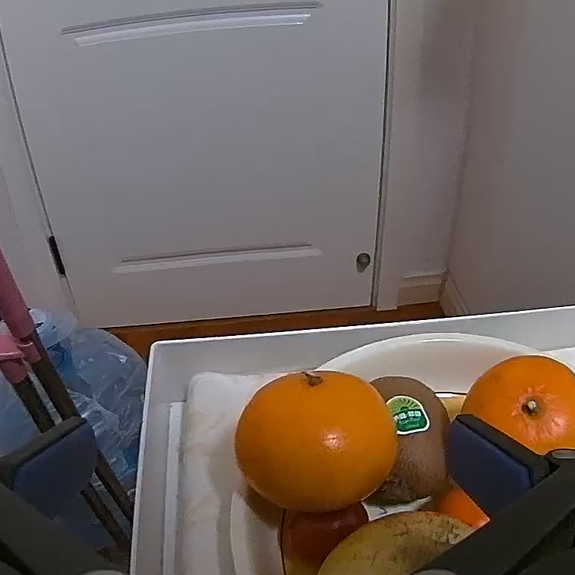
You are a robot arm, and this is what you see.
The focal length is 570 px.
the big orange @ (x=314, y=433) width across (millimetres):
58
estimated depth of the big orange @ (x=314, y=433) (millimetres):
185
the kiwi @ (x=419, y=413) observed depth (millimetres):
229
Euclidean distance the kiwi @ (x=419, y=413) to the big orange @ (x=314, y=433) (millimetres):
64
